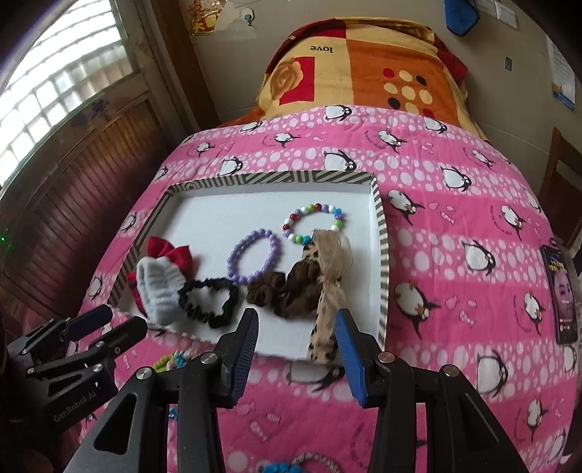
[request] What is the distance between the camera and pixel column 168, row 222?
[reply] About 0.328 meters.
[request] Say which is nearer to the lens: the leopard-print ribbon at pixel column 323, row 327 or pixel column 107, row 340.
[reply] Pixel column 107, row 340.
[request] Do you think pixel column 252, row 380 or pixel column 242, row 100 is closer to the camera?
[reply] Pixel column 252, row 380.
[request] How far does pixel column 210, row 88 lie from the point of view of this shot?
[reply] About 0.601 meters.
[request] Less than 0.39 meters from the camera: is that where pixel column 293, row 260 is? Reply YES or NO.
[reply] YES.
[request] how far away is pixel column 306, row 121 from the camera in this shot
[reply] About 0.377 meters.
[request] how far between pixel column 210, row 88 and pixel column 293, row 260
[reply] About 0.767 meters.
[request] Estimate the distance that separates pixel column 252, row 380 and the leopard-print ribbon at pixel column 323, row 327.
[reply] About 0.087 meters.
